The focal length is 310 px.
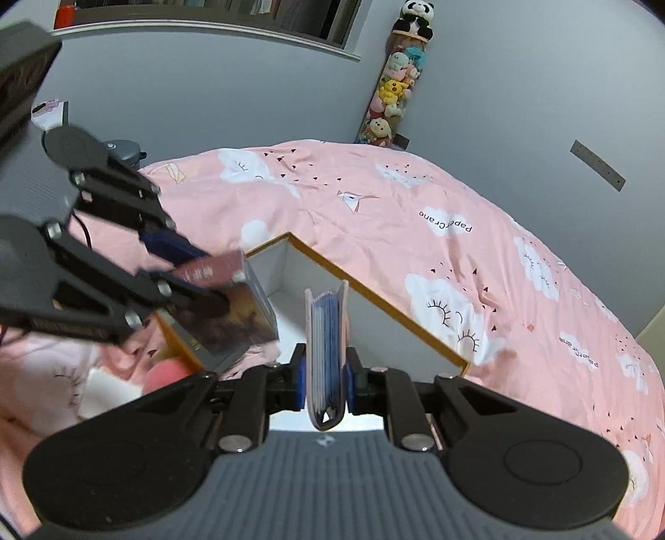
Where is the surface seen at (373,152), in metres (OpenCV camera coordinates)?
(0.181, -0.505, 1.164)

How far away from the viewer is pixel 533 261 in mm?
840

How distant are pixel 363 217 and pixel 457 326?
337 millimetres

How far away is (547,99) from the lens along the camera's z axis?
1371 mm

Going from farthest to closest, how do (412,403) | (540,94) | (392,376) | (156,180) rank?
1. (540,94)
2. (156,180)
3. (392,376)
4. (412,403)

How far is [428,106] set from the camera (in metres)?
1.940

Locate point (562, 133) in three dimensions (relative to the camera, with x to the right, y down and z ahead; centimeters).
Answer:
(150.3, -93.0, 140.2)

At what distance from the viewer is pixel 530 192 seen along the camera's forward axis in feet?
5.557

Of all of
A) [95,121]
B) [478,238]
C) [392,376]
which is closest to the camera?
[392,376]

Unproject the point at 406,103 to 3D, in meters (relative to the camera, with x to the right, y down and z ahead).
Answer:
(0.593, -1.318, 2.019)

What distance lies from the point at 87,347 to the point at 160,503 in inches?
13.14

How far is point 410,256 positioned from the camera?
644 mm

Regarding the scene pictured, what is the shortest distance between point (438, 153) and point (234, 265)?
88.66 inches

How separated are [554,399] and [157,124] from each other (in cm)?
170.5

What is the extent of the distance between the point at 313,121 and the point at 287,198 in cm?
156.5

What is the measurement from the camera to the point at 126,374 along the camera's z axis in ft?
1.044

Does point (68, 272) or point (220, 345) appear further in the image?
point (220, 345)

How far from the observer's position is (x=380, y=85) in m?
1.945

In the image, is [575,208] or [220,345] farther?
[575,208]

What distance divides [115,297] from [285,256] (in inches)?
13.81

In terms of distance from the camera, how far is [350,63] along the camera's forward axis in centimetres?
172.5

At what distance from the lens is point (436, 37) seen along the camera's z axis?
5.382 feet
